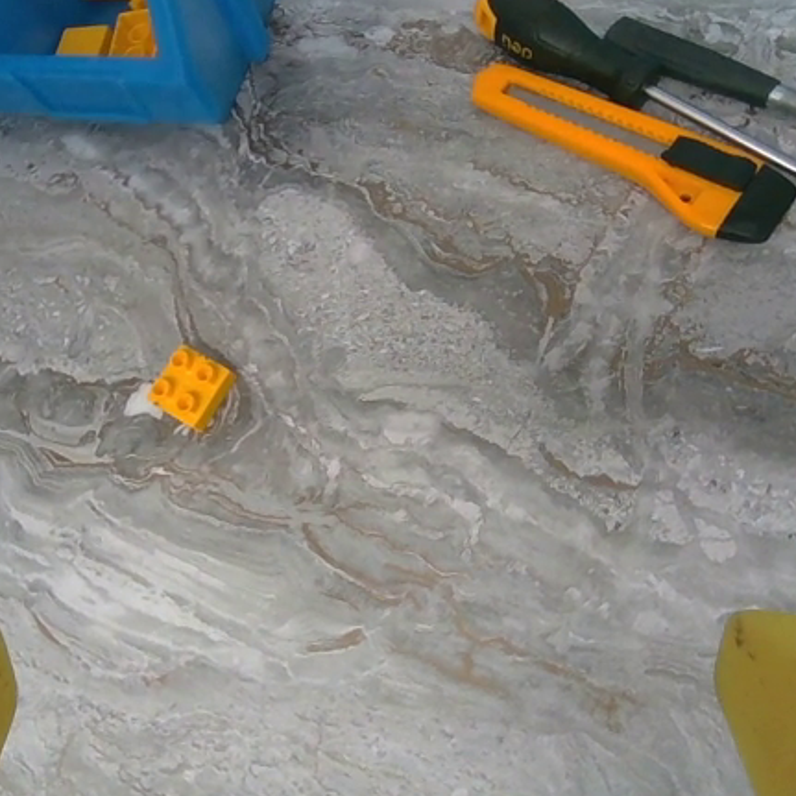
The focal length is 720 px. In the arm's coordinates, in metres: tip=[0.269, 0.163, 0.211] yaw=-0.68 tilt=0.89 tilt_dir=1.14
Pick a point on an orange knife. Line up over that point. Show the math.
Orange knife: pixel (632, 157)
Spot straight below the gripper: (517, 675)
Offset right in the picture ≈ 0.072 m
Offset up in the picture ≈ 0.207 m
Picture right, in the arm's axes = (cos(yaw), sin(yaw)) = (cos(-0.68), sin(-0.68)) = (0.778, -0.629)
Picture up, in the arm's axes = (-sin(yaw), cos(yaw)) = (0.629, 0.778)
Move = offset right × picture right + offset up × picture up = 0.072 × (0.778, -0.629) + 0.207 × (0.629, 0.778) = (0.186, 0.116) m
Target = tip + move = (0.269, 0.163) + (0.186, 0.116) = (0.455, 0.279) m
Length of the move = √(0.186² + 0.116²) = 0.219 m
Lined up before moving (within 0.02 m)? 0.219 ≥ 0.02, so no
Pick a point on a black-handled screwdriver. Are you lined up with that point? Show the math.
Black-handled screwdriver: pixel (632, 61)
Spot straight below the gripper: (517, 675)
Offset right in the picture ≈ 0.079 m
Offset up in the picture ≈ 0.253 m
Picture right, in the arm's axes = (cos(yaw), sin(yaw)) = (cos(-0.68), sin(-0.68)) = (0.778, -0.629)
Picture up, in the arm's axes = (-sin(yaw), cos(yaw)) = (0.629, 0.778)
Move = offset right × picture right + offset up × picture up = 0.079 × (0.778, -0.629) + 0.253 × (0.629, 0.778) = (0.221, 0.147) m
Target = tip + move = (0.269, 0.163) + (0.221, 0.147) = (0.490, 0.310) m
Length of the move = √(0.221² + 0.147²) = 0.265 m
Lined up (within 0.02 m)? 0.265 ≥ 0.02, so no
